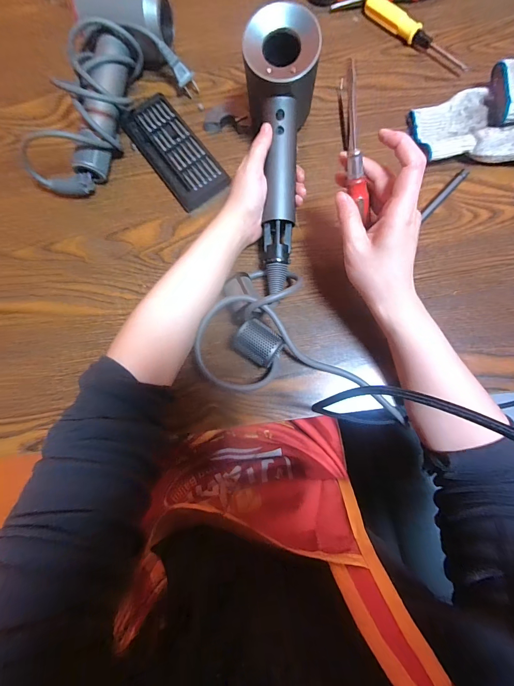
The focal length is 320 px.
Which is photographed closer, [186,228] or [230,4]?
[186,228]

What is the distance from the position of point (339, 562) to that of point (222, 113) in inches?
18.82

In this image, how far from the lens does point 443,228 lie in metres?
0.371

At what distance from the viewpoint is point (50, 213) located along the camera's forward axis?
0.404 metres

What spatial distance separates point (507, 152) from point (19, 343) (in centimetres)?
59.8

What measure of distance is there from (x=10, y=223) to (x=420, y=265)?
49.8 cm

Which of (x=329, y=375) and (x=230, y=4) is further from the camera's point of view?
(x=230, y=4)

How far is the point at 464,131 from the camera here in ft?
1.245

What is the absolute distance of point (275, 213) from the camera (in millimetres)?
343

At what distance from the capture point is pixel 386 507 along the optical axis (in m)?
0.480

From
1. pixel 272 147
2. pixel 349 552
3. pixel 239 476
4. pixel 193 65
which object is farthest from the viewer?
pixel 193 65

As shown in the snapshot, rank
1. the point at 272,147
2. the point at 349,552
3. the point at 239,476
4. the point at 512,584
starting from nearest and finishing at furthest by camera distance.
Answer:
1. the point at 349,552
2. the point at 512,584
3. the point at 272,147
4. the point at 239,476

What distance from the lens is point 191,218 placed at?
0.394 metres

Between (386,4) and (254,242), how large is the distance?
1.164 feet

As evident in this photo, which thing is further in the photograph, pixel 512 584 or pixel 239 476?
pixel 239 476

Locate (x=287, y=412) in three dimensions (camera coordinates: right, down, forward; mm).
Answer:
(33, 74, 349)

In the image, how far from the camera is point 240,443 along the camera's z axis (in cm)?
44.8

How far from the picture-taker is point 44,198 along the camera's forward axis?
0.408 meters

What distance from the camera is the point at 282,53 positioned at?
12.50 inches

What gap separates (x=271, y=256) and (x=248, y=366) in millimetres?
122

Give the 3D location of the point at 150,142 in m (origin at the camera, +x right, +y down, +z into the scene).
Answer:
(-0.132, -0.248, 0.400)

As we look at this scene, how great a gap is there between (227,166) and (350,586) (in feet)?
1.399

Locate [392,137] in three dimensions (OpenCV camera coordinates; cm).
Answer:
(10.2, -15.5, 24.4)
